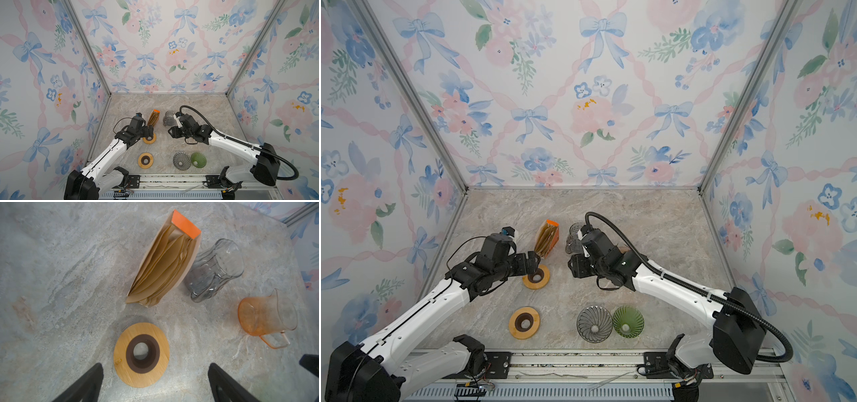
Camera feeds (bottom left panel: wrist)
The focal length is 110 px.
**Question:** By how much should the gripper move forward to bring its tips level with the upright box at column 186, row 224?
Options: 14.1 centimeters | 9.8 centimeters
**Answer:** 14.1 centimeters

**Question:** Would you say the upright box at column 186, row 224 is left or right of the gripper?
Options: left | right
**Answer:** right

